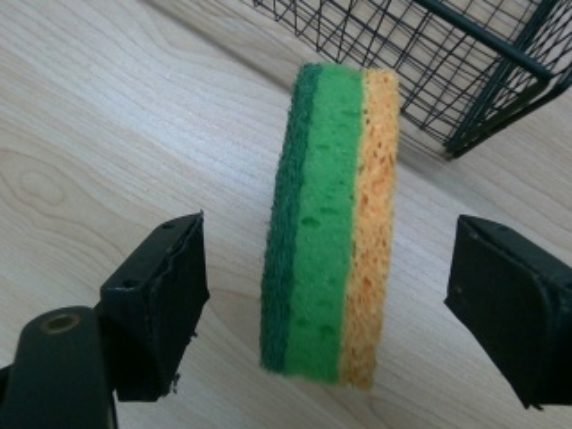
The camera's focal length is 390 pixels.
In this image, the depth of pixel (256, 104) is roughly 19.5 cm.
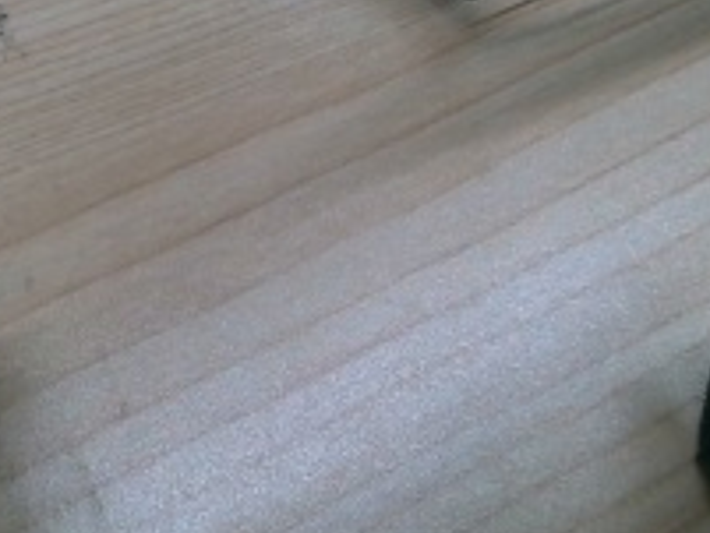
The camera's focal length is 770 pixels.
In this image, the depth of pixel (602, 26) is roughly 13.6 cm.
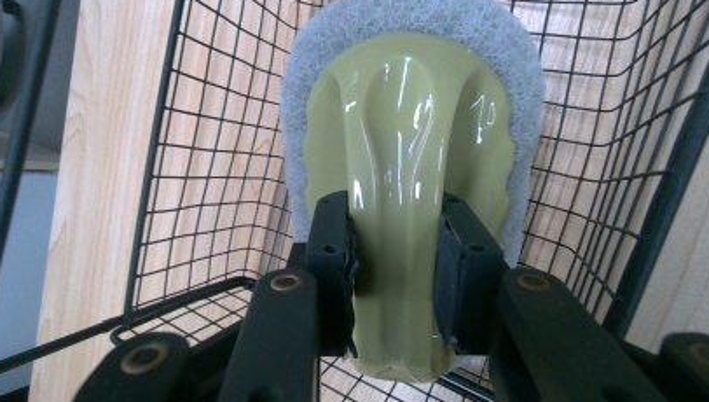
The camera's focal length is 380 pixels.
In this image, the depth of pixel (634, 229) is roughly 14.5 cm.
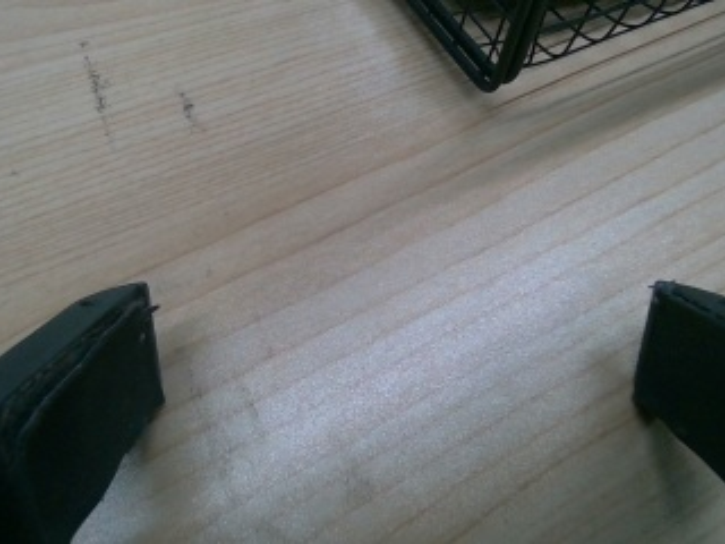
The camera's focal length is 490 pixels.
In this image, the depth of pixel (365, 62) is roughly 13.9 cm.
